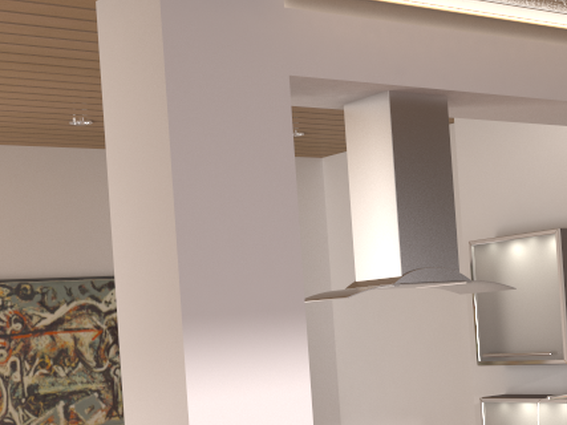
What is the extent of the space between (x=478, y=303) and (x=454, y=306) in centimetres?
62

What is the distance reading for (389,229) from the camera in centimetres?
380

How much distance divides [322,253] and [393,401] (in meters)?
1.04

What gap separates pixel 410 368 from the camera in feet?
21.1

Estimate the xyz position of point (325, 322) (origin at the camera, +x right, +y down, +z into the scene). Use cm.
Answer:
(25, 65, 704)

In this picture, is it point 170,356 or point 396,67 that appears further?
point 396,67

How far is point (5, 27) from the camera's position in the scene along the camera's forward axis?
154 inches

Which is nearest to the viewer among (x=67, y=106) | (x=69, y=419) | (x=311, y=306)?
(x=67, y=106)

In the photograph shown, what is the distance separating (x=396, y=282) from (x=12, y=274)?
2888 mm

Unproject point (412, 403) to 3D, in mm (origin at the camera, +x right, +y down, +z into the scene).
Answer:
(707, 1052, 6431)

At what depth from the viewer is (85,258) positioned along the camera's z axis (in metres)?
6.28

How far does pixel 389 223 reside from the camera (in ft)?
12.5

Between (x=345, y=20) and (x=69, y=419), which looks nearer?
(x=345, y=20)

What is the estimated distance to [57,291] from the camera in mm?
6160

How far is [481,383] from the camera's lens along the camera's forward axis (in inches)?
226

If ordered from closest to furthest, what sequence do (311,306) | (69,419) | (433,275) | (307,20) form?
(307,20)
(433,275)
(69,419)
(311,306)

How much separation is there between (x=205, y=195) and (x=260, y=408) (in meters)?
0.61

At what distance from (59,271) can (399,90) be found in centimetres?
289

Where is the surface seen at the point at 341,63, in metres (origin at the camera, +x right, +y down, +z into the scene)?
(0.18, -0.45, 3.63)

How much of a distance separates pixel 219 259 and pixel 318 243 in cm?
377

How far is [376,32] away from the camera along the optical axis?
371 centimetres

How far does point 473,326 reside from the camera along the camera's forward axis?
5788 millimetres
